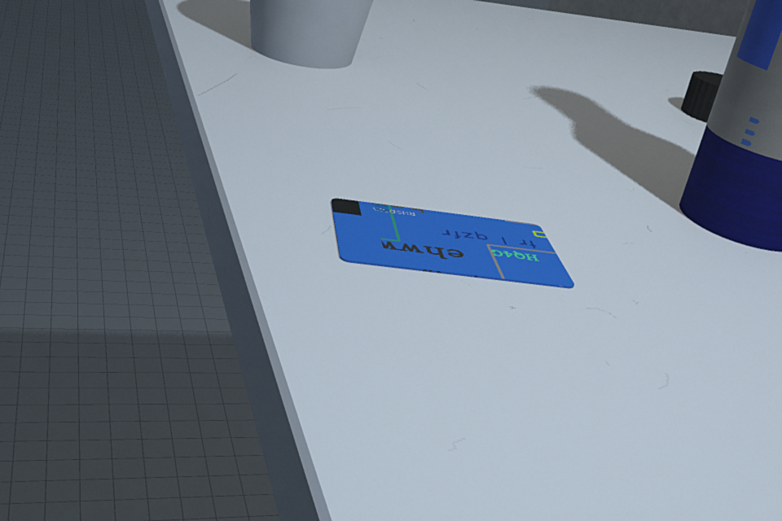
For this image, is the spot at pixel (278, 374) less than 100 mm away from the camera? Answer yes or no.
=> no
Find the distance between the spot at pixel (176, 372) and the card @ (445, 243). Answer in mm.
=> Around 1580 mm, point to point.
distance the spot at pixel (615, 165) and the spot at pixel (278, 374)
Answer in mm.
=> It's about 278 mm.
